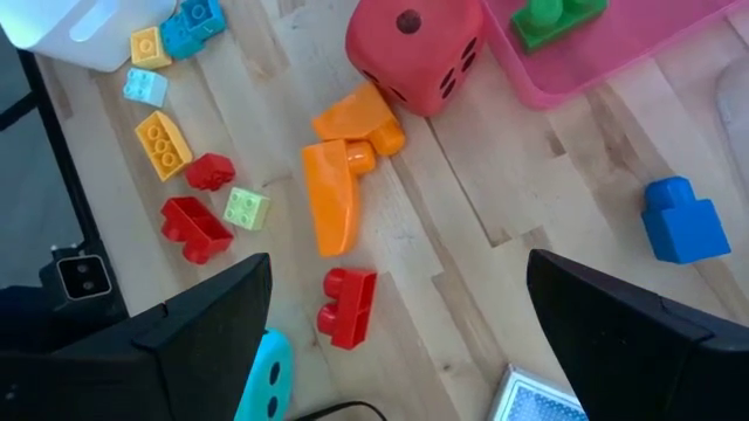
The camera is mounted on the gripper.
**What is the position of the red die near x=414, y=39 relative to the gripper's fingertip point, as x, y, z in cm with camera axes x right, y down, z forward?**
(1.7, -13.5, 14.9)

